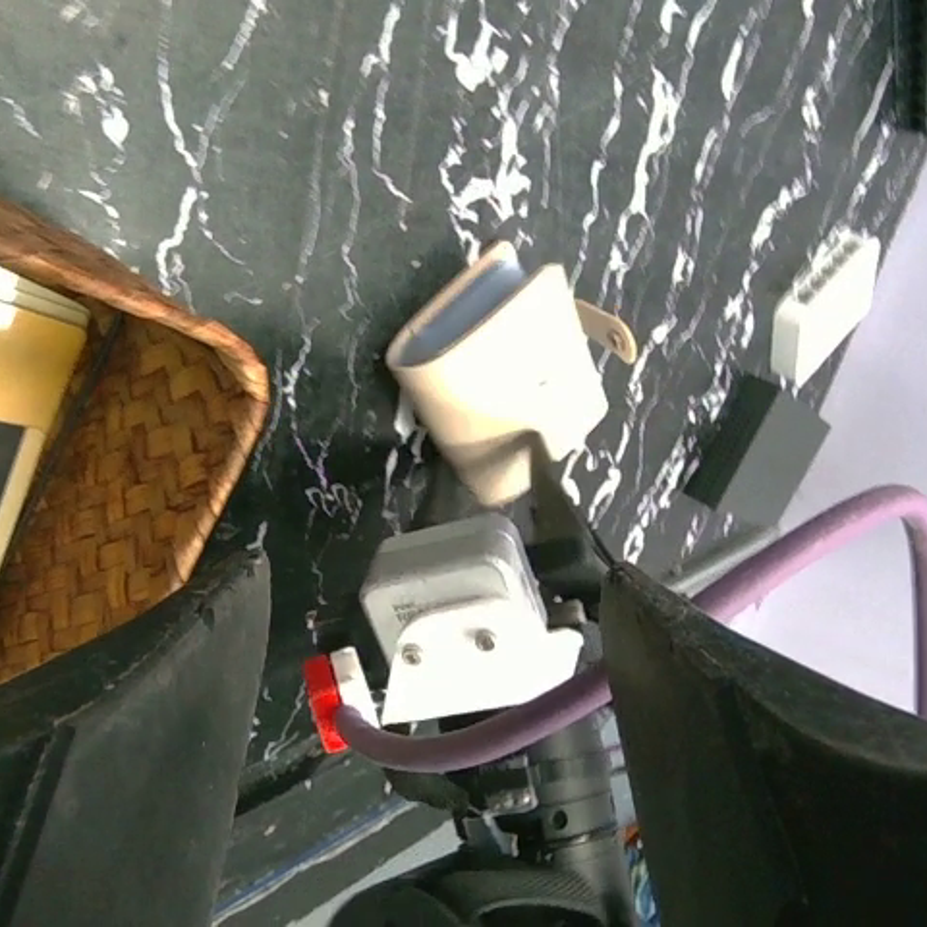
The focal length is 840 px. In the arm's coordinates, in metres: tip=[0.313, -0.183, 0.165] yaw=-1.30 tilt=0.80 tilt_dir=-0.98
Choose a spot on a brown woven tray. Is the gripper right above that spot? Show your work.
Brown woven tray: pixel (167, 396)
Spot straight below the gripper: (70, 308)
Offset right in the image ~ 0.004 m
Offset up in the image ~ -0.012 m
Image right, in the arm's axes = (cos(yaw), sin(yaw)) = (cos(-1.30), sin(-1.30)) = (0.267, -0.964)
Image up, in the arm's axes = (-sin(yaw), cos(yaw)) = (0.964, 0.267)
Move = offset right * image right + offset up * image up = 0.004 * (0.267, -0.964) + (-0.012) * (0.964, 0.267) = (-0.011, -0.007) m
Goal = tip + move = (0.313, -0.183) + (-0.011, -0.007) = (0.302, -0.190) m
Distance to move = sqrt((-0.011)**2 + (-0.007)**2) = 0.013 m
Lined up (within 0.02 m)? 0.013 < 0.02, so yes
